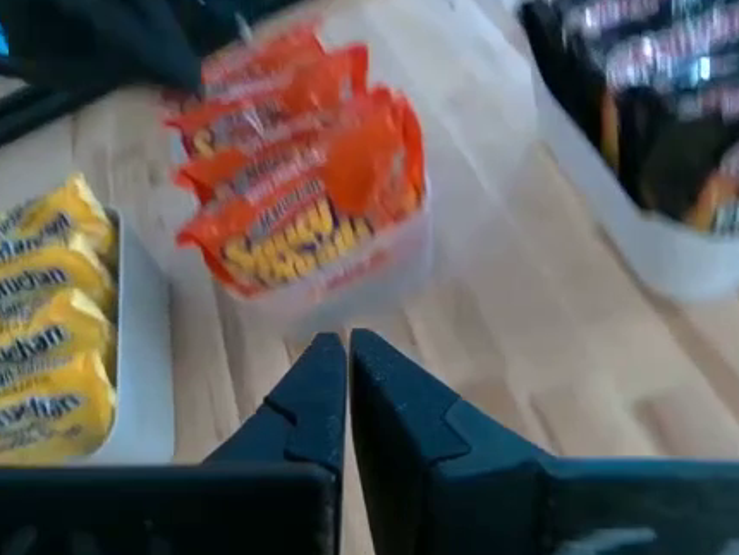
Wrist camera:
Relative to the red-orange Maruchan packet at pixel (270, 232), which way is the yellow noodle packet at pixel (2, 292) in the photo: right or left? -> Left.
Considering the location of the red-orange Maruchan packet at pixel (270, 232), what displacement along the camera's left/right, up/down and forward/back would the yellow Maruchan packet at pixel (26, 425) need to reach it? Roughly is fine. -> 14 centimetres to the right; 11 centimetres up; 1 centimetre back.
In the frame, which way do you look from the yellow noodle packet at pixel (2, 292) to find the yellow Maruchan packet at pixel (26, 425): down or up? -> Down.
